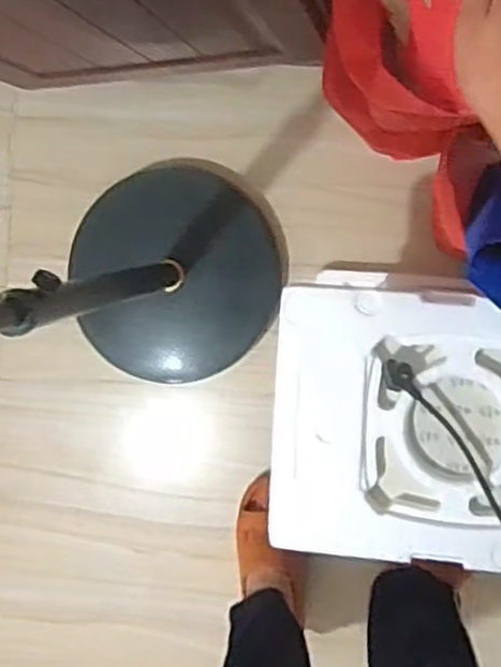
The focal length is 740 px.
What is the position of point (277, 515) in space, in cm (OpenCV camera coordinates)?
(3.6, 20.4, 91.6)

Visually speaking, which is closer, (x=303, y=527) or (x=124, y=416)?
(x=303, y=527)

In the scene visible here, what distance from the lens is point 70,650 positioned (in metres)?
1.450

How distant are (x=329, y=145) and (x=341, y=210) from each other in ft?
0.351

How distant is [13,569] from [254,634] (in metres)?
0.511

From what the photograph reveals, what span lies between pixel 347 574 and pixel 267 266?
56.9 centimetres

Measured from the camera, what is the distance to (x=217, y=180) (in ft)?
3.842

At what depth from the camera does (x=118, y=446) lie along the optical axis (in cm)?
135.1

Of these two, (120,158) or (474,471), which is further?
(120,158)

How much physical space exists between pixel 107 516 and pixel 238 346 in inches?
14.86

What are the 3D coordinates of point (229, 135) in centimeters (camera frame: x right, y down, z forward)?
(-3.4, -32.2, 117.0)

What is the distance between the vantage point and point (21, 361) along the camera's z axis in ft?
4.253

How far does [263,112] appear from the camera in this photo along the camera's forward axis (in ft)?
3.787

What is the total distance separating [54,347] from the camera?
1272mm

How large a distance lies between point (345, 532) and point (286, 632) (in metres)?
0.276

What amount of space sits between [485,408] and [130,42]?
0.629 m

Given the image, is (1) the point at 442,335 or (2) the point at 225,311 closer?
(1) the point at 442,335

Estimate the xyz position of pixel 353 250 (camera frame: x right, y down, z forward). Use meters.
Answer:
(0.168, -0.137, 1.179)

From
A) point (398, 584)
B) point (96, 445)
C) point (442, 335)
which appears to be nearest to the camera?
point (442, 335)

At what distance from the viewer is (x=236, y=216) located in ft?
3.882

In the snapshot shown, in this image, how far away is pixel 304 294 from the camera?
0.871 m

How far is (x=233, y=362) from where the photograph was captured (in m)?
1.273

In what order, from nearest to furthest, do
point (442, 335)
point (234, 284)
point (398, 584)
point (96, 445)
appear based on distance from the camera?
1. point (442, 335)
2. point (398, 584)
3. point (234, 284)
4. point (96, 445)
